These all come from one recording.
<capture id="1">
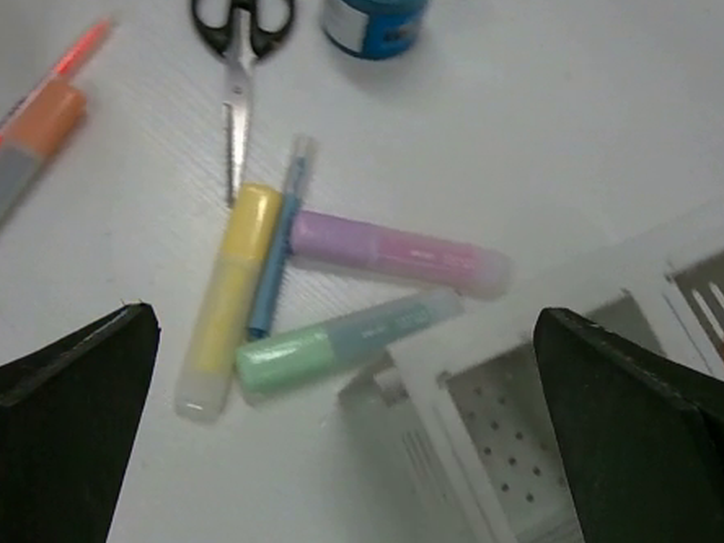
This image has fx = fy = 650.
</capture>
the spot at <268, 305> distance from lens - 323 mm
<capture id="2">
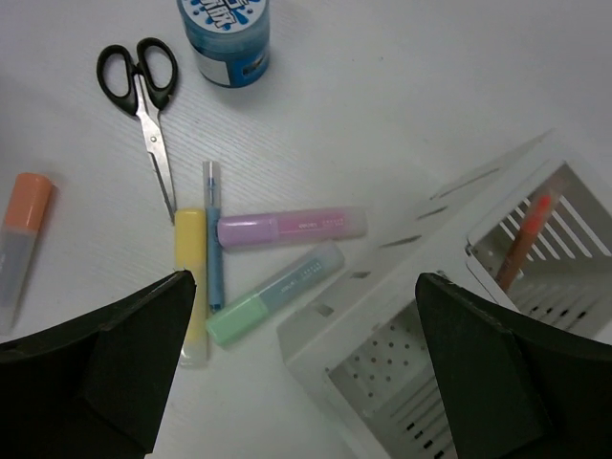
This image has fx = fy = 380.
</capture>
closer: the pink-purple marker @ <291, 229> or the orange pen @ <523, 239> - The orange pen
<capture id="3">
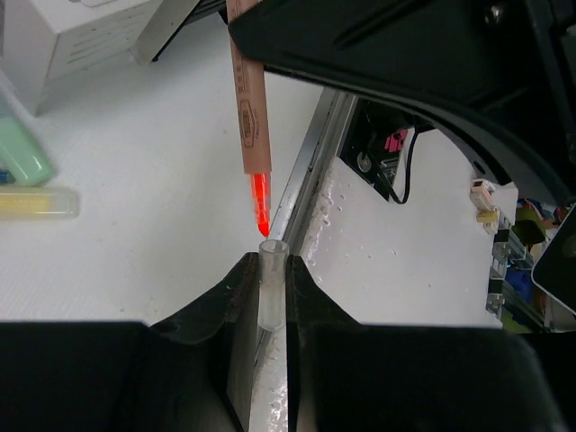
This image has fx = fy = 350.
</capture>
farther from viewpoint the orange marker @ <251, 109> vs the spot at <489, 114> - The orange marker @ <251, 109>
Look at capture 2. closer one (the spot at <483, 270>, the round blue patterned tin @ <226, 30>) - The spot at <483, 270>
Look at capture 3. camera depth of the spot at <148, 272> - 302 mm
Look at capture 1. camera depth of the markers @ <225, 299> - 315 mm
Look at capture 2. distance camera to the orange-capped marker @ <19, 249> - 277 mm
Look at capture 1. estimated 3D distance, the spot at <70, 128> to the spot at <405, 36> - 199 mm
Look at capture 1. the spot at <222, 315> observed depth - 313 mm
